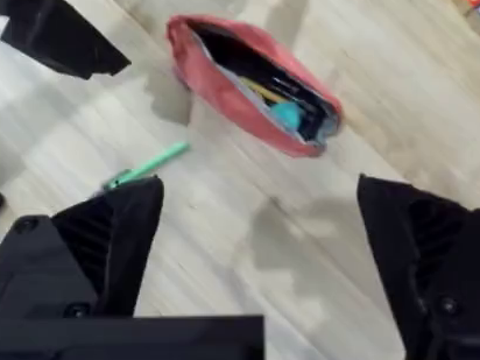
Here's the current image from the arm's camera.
| longest extent of the bag at (231,53) (centimetres) | 21.6 |
| the bag at (231,53)_width (centimetres) | 9.7 |
| lens-to-bag at (231,53) distance (centimetres) | 50.6 |
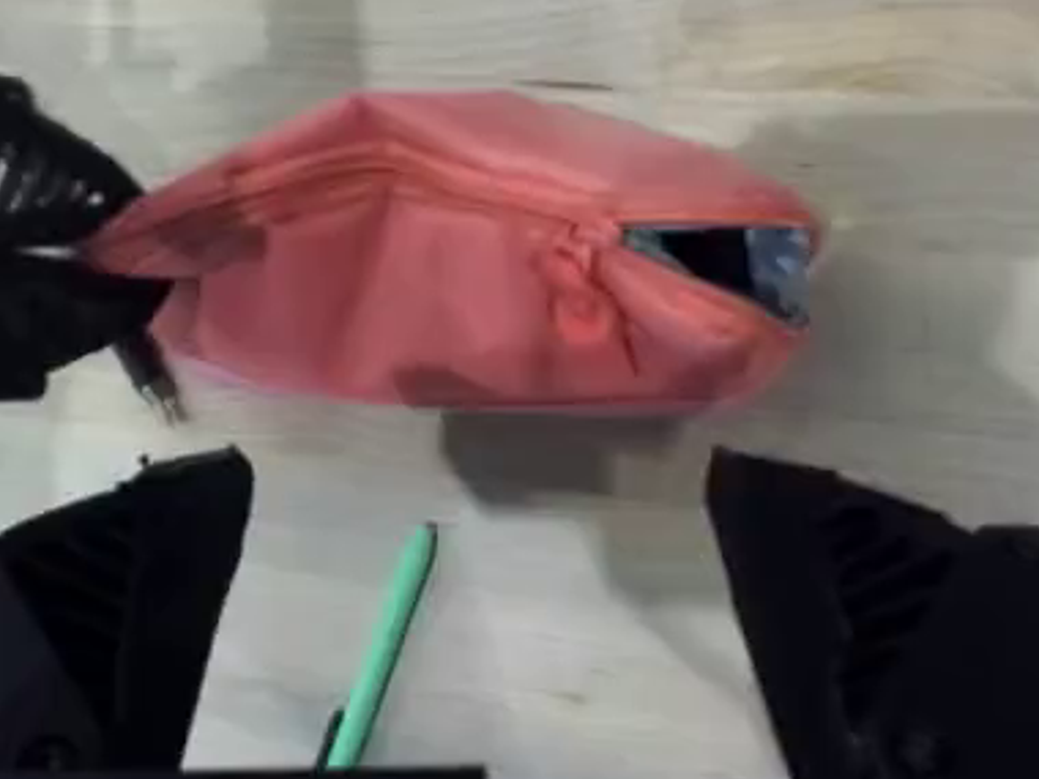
| lens-to-bag distance (centimetres) | 27.9 |
